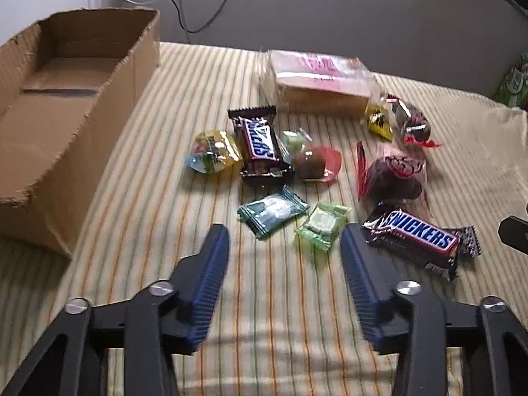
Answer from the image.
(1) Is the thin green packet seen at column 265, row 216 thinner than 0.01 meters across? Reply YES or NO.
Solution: NO
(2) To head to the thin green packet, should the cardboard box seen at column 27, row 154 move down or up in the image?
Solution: Down
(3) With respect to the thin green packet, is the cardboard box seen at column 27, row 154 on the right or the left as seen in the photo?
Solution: Left
